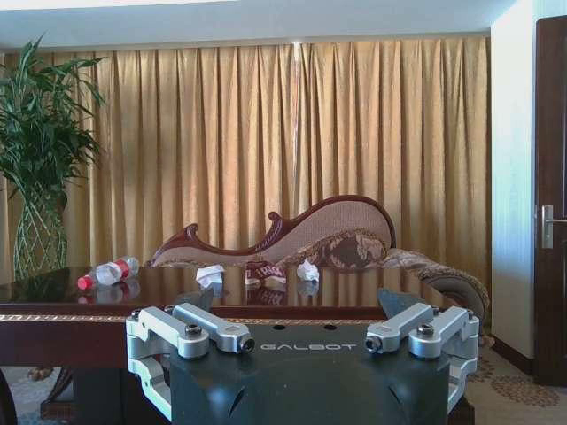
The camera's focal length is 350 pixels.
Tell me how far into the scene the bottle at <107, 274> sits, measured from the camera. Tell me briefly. It's 3.1 ft away.
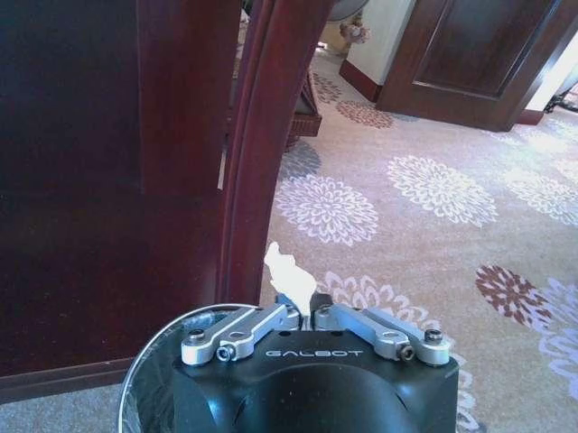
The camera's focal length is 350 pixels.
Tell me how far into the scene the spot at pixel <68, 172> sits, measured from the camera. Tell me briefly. It's 2.4 ft away.
